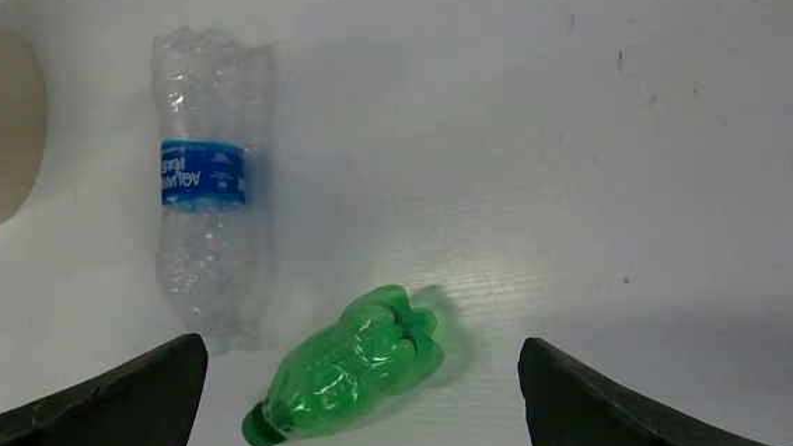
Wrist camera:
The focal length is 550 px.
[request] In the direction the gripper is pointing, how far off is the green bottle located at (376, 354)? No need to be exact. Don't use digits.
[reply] Eight centimetres.
